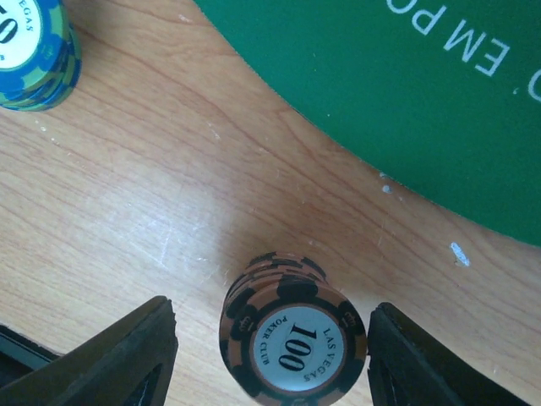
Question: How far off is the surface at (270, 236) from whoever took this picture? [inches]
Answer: About 4.8 inches from the camera.

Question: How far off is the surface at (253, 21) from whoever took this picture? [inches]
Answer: About 4.4 inches from the camera.

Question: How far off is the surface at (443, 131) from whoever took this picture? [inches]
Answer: About 4.3 inches from the camera.

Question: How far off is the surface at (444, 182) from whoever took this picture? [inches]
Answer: About 4.4 inches from the camera.

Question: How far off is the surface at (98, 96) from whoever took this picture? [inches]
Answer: About 4.8 inches from the camera.

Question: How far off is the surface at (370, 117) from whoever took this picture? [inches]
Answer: About 4.4 inches from the camera.

